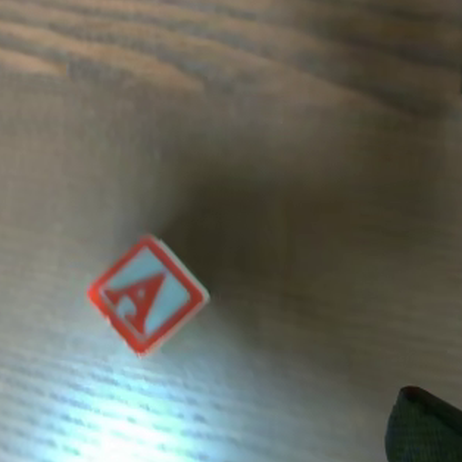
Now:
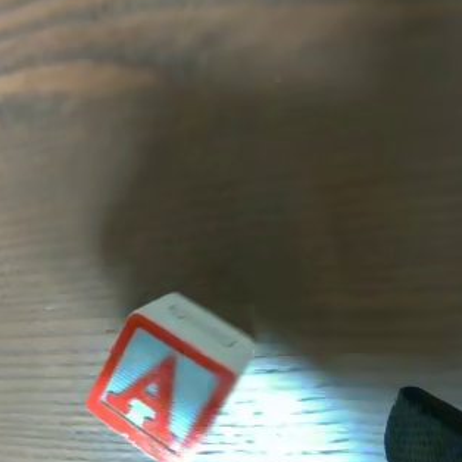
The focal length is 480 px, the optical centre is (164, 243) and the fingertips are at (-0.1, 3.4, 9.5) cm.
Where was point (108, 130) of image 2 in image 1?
[154, 111]
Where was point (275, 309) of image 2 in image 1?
[229, 278]
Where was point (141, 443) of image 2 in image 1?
[120, 330]
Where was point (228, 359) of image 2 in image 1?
[201, 287]
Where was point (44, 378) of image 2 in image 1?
[34, 280]
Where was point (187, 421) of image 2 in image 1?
[157, 322]
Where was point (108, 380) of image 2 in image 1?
[110, 278]
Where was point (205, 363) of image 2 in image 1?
[185, 284]
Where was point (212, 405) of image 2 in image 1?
[179, 315]
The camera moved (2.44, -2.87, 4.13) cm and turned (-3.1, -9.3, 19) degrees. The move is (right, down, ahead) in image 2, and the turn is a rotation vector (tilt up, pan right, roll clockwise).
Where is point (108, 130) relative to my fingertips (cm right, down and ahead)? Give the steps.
In image 1: (154, 111)
Lens distortion: small
With the camera's turn undone = (154, 111) rotated by (3.1, 9.3, -19) degrees = (184, 80)
Shift in x = 184 - 108 = 76 px
Pixels from centre = 184 - 164 = 20 px
Depth = (focal length * move right - pixels from centre * move ahead) / shift = (480 * 2.44 - 20 * 4.13) / 76 = (1171.2 - 82.6) / 76 = 1088.6 / 76 = 14.3 cm
Right of the camera = (x - centre x) * depth / focal length = (108 - 164) * 14.3 / 480 = -1.7 cm
Down from the camera = (y - centre y) * depth / focal length = (130 - 243) * 14.3 / 480 = -3.4 cm
From the fingertips = (right, down, depth) - fingertips = (-1.7, -3.4, 14.3) - (-0.1, 3.4, 9.5) = (-1.6, -6.8, 4.8) cm
Would closing now pinch that exact spot? no
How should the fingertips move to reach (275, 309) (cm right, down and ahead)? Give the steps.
In image 1: (229, 278)
Lens distortion: small
With the camera's turn undone = (229, 278) rotated by (3.1, 9.3, -19) degrees = (313, 216)
Shift in y = 216 - 309 = -93 px
Pixels from centre = 216 - 243 = -27 px
Depth = (focal length * move down - pixels from centre * move ahead) / shift = (480 * (-2.87) - (-27) * 4.13) / (-93) = (-1377.6 - (-111.51)) / (-93) = -1266.09 / (-93) = 13.6 cm
Right of the camera = (x - centre x) * depth / focal length = (275 - 164) * 13.6 / 480 = 3.1 cm
Down from the camera = (y - centre y) * depth / focal length = (309 - 243) * 13.6 / 480 = 1.9 cm
From the fingertips = (right, down, depth) - fingertips = (3.1, 1.9, 13.6) - (-0.1, 3.4, 9.5) = (3.2, -1.5, 4.1) cm
Would closing now pinch that exact spot? no
